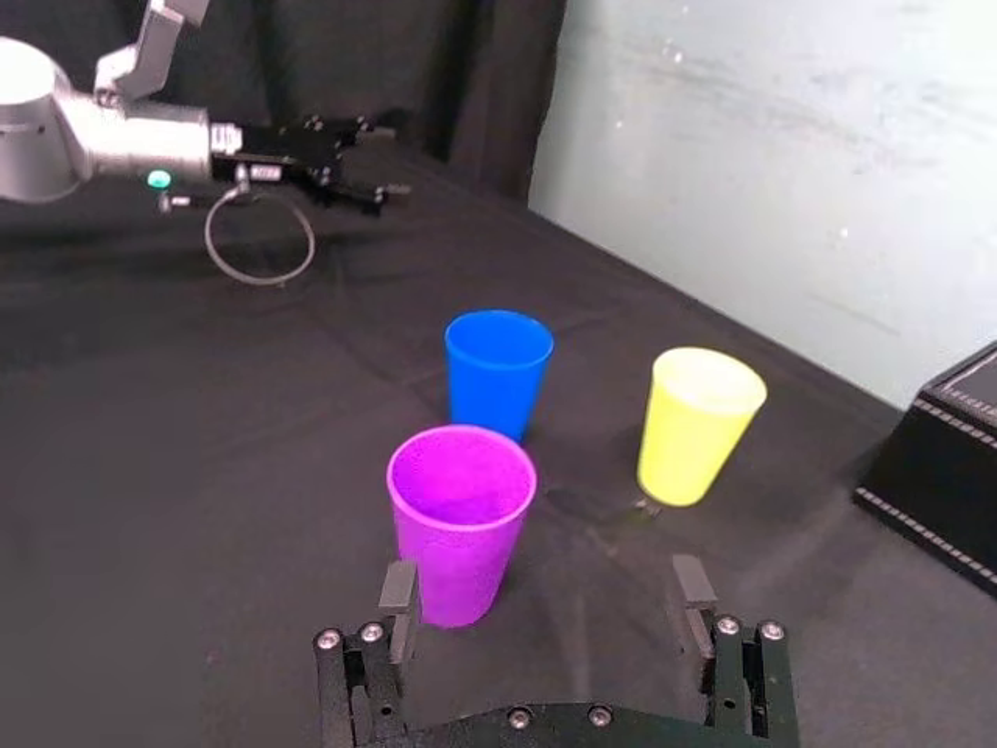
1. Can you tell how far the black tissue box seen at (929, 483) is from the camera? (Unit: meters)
Approximately 0.361 meters
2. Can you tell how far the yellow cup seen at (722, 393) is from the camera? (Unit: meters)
Approximately 0.366 meters
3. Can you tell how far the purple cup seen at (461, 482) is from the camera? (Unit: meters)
Approximately 0.309 meters
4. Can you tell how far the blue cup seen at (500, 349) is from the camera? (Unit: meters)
Approximately 0.400 meters
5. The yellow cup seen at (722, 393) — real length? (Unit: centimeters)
Approximately 9.7 centimeters
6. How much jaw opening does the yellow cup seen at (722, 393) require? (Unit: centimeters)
Approximately 5.5 centimeters
